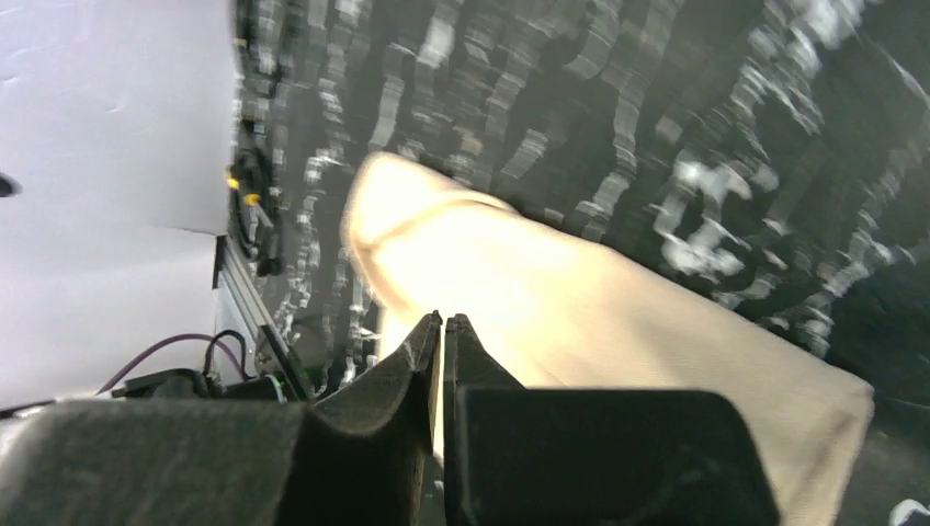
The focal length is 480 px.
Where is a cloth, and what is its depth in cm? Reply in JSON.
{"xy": [586, 322], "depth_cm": 20.0}
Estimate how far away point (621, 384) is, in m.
0.189
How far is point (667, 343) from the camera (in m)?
0.172
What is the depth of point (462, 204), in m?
0.245
